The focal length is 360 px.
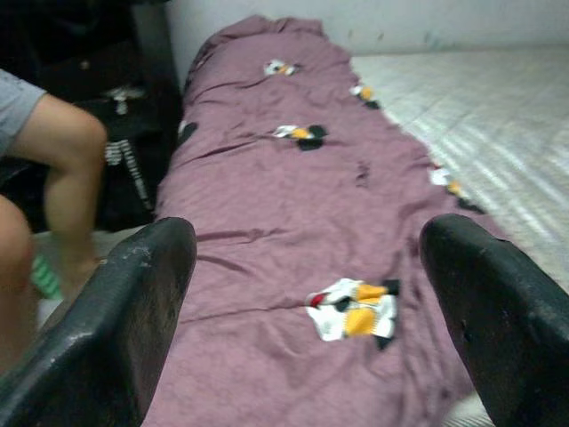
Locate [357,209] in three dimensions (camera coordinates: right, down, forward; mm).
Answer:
(108, -7, 559)

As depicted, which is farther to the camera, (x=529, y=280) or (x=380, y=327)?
(x=380, y=327)

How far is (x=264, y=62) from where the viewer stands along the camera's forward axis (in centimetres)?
115.5

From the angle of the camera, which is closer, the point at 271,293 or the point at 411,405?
the point at 411,405

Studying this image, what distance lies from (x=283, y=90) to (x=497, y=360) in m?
1.01

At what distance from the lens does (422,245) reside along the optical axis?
0.10 meters

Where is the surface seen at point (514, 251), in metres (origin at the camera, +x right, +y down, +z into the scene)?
(0.045, 0.007, 0.072)

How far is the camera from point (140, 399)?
6.8cm

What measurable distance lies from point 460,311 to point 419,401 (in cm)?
26.2

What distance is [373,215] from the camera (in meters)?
0.54

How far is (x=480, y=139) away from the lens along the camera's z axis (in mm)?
799

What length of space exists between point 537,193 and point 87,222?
0.96 m

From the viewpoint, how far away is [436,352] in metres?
0.33

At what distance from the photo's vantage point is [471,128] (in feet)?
2.78

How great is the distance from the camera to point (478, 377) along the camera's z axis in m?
0.08

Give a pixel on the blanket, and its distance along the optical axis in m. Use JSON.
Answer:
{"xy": [293, 205], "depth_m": 0.584}

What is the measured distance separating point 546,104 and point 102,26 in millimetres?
1190

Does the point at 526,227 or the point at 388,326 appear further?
the point at 526,227
